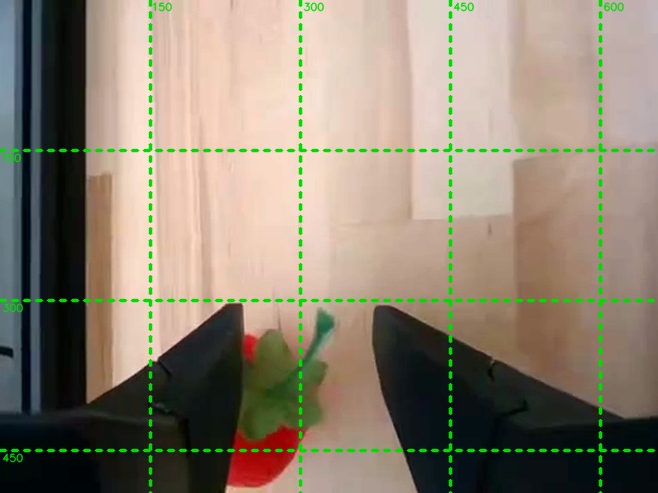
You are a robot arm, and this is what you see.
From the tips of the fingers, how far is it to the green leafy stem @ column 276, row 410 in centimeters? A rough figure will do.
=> around 2 cm
